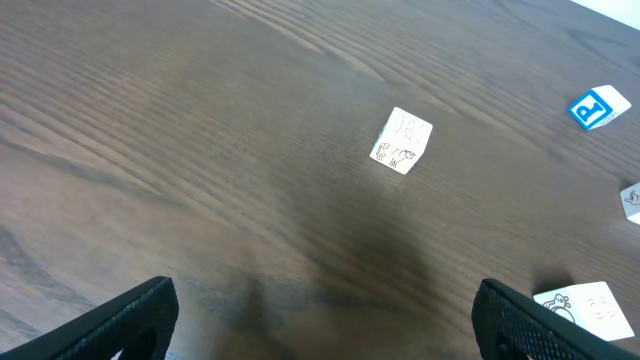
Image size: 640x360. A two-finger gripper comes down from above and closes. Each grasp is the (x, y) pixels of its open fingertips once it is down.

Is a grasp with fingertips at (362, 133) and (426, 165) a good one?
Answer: Yes

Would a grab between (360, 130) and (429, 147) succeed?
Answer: Yes

